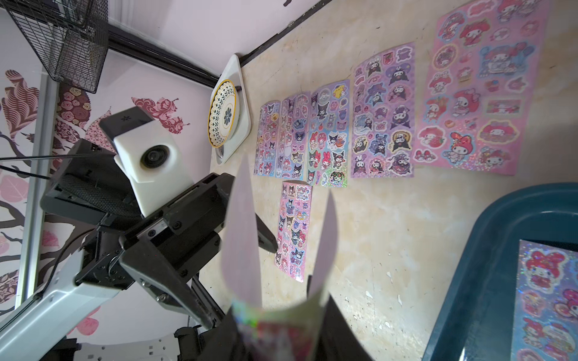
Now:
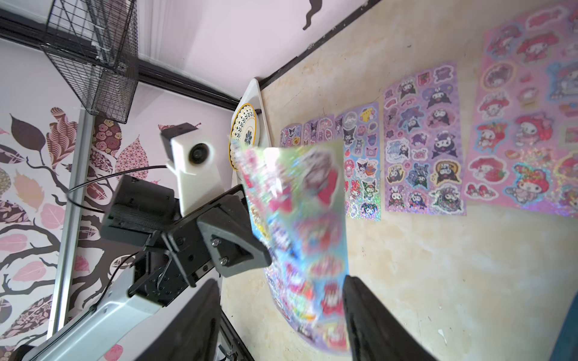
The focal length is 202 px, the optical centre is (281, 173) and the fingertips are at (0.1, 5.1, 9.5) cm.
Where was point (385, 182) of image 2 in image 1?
[351, 152]
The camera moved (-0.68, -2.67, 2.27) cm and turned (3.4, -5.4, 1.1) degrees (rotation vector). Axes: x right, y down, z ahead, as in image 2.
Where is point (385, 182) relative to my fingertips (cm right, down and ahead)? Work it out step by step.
Match in image 1: (351, 152)
Lens distortion: small, but non-square pixels can throw off triangulation
Depth by eye ≈ 28.9 cm
Right of the camera = (x − centre x) × depth ÷ focal length = (385 − 281) × 28.9 ÷ 202 = 14.9 cm
Down from the camera = (y − centre y) × depth ÷ focal length = (182 − 173) × 28.9 ÷ 202 = 1.3 cm
Offset = (right, down, depth) − fingertips = (14.9, 1.3, 28.9) − (0.1, 5.1, 9.5) = (14.8, -3.8, 19.4) cm
Would the fingertips close on that exact spot? no
